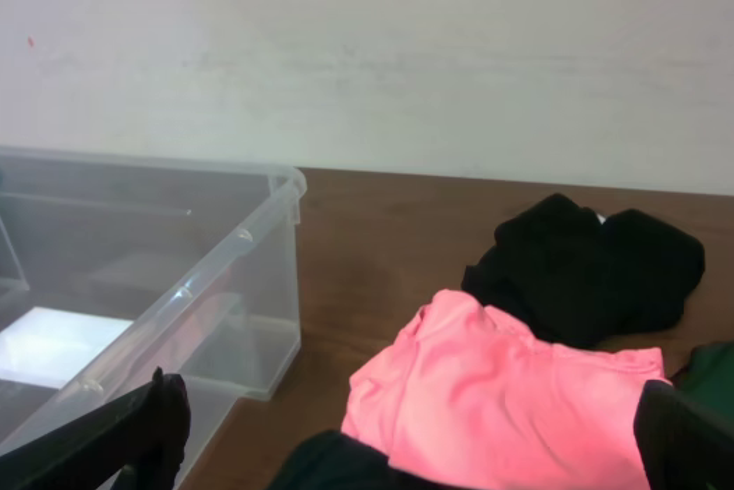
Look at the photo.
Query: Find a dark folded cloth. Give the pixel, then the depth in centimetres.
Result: <348, 476>, 23 cm
